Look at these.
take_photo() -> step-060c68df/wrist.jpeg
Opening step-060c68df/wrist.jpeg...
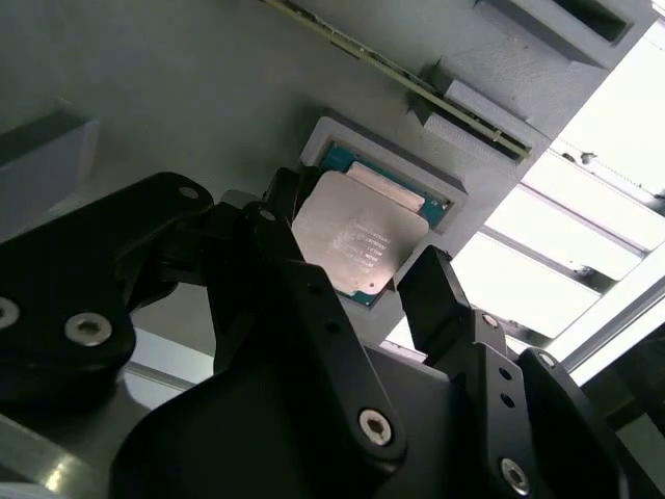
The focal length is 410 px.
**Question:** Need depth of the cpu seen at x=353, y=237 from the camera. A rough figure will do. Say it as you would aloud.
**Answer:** One hundred forty-seven millimetres

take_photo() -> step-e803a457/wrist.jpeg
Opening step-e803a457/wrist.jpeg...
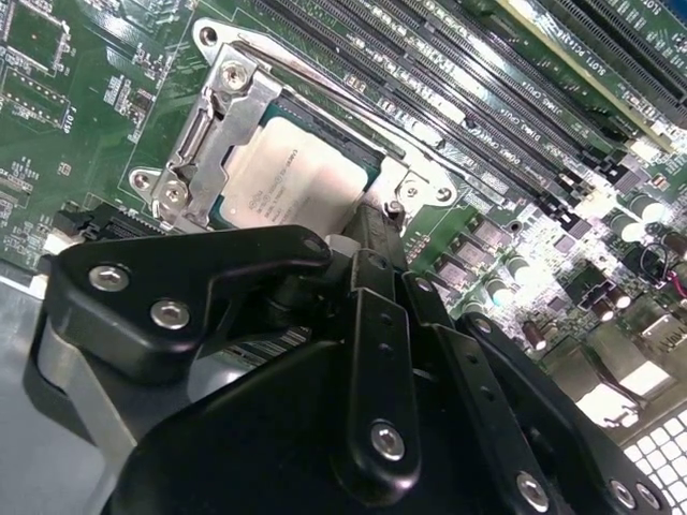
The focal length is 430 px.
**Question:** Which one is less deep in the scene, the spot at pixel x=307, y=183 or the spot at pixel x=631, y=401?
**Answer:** The spot at pixel x=307, y=183

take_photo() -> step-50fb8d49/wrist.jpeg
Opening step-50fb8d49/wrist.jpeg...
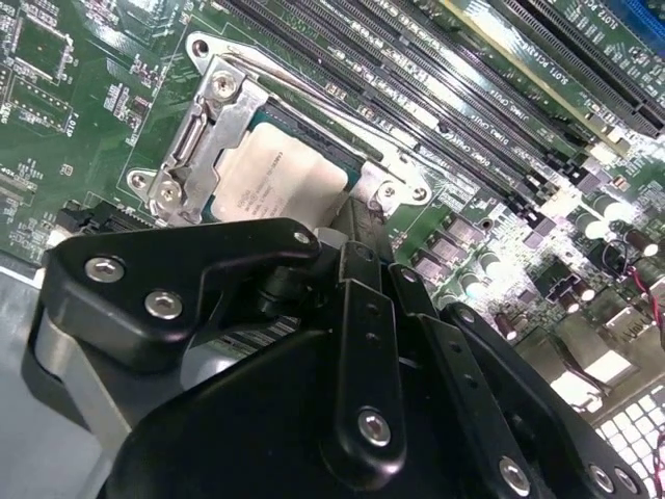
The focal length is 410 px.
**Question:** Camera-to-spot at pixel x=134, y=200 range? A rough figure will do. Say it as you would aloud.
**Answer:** One hundred sixty-six millimetres

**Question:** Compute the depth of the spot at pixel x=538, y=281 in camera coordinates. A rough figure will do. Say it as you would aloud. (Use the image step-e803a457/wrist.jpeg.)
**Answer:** One hundred seventy-eight millimetres

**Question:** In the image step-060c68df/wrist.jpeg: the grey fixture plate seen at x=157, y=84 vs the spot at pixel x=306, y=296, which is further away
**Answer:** The grey fixture plate seen at x=157, y=84

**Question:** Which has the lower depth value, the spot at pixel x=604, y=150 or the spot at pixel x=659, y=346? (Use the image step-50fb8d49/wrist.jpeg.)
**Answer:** The spot at pixel x=604, y=150

